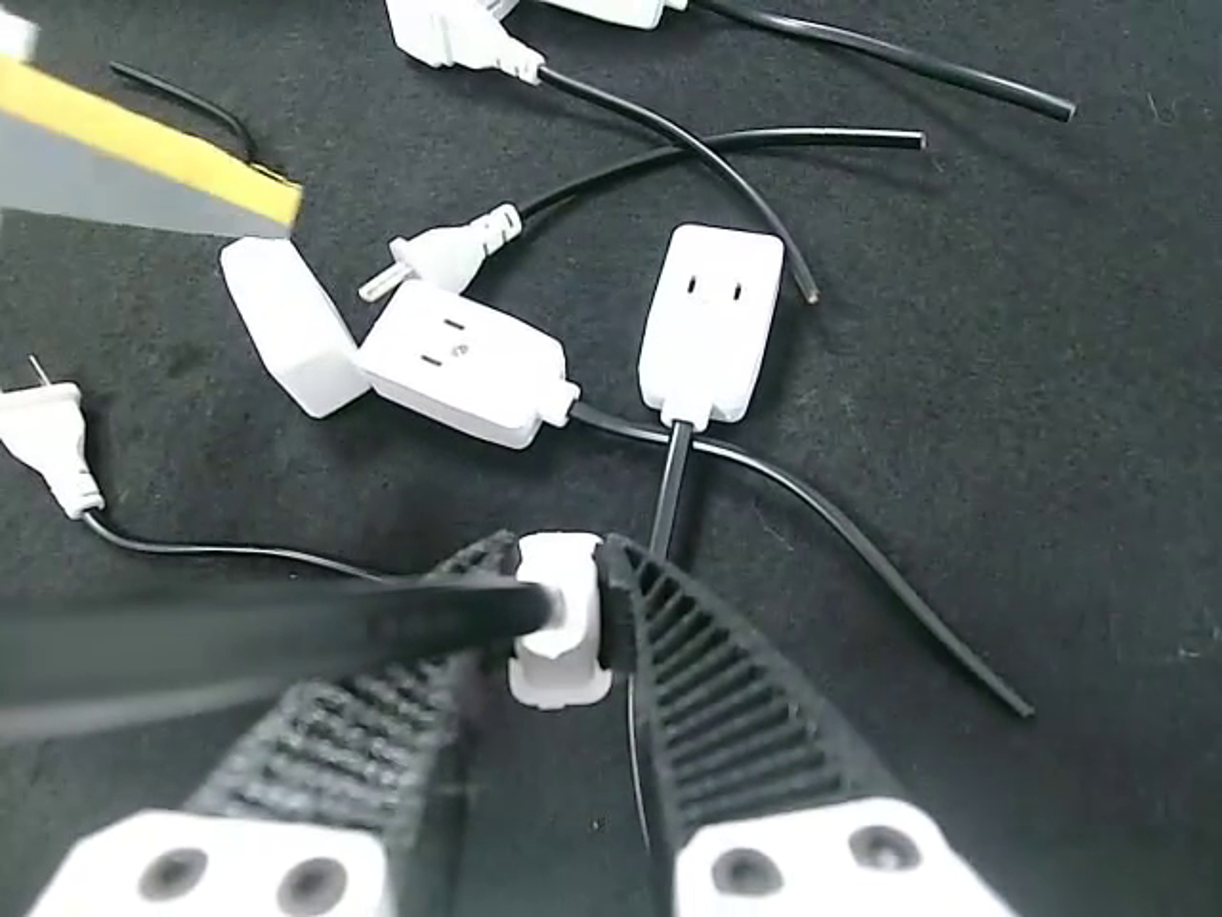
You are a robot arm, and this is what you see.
If a lamp at the camera lit two equally pale objects, which would get less light, the sockets or the plug? The sockets.
When handing tools across in bottom-to-top image order, which of the plug or the sockets passes over first? The plug.
